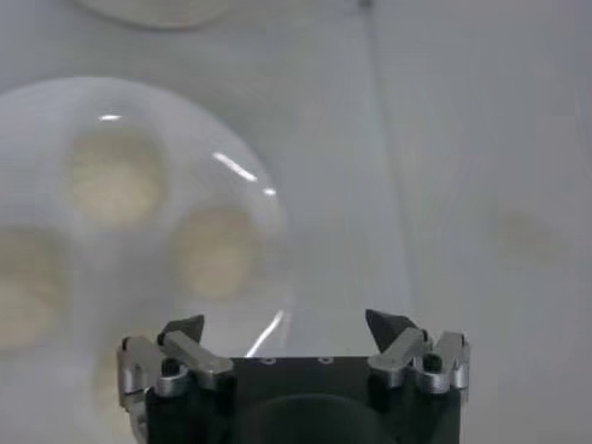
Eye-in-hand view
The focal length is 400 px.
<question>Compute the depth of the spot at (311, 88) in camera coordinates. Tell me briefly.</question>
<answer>492 mm.</answer>
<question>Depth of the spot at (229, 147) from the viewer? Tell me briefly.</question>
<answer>Close to 389 mm.</answer>
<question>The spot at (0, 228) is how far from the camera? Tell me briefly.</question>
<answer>Depth: 278 mm.</answer>
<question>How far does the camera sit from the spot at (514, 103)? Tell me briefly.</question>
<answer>The depth is 424 mm.</answer>
